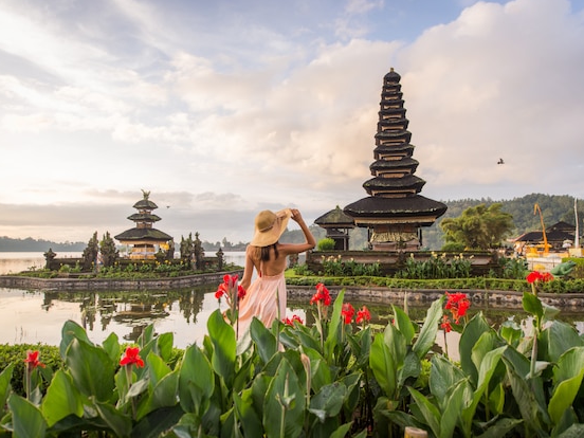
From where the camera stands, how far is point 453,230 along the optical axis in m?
34.4

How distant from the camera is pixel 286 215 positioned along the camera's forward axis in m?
4.26

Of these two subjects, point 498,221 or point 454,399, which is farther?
point 498,221

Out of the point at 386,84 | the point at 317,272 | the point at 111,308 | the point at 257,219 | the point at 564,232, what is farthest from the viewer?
the point at 564,232

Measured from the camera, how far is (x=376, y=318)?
37.9ft

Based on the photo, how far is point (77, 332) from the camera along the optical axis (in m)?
1.99

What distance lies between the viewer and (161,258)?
27.7 m

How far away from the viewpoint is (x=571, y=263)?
1516 cm

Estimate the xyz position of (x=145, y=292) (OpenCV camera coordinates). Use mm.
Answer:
(-7257, 3654, 19398)

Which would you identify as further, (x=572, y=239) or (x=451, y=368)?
(x=572, y=239)

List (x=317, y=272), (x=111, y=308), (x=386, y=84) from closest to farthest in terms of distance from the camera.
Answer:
(x=111, y=308)
(x=317, y=272)
(x=386, y=84)

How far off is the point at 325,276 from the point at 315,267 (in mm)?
1435

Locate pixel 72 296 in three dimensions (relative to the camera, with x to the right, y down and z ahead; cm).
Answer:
(-1008, 358, 1807)

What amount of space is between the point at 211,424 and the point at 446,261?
18.2m

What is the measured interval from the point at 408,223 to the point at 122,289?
17536 mm

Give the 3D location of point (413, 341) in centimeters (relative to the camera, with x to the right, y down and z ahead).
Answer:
(77, 78, 243)

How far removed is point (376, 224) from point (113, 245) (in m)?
17.9

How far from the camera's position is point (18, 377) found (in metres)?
4.18

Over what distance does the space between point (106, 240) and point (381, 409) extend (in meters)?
27.9

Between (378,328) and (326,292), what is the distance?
7.72 meters

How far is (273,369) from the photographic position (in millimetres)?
1779

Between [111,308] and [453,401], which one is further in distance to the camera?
[111,308]

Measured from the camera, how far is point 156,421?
56.9 inches
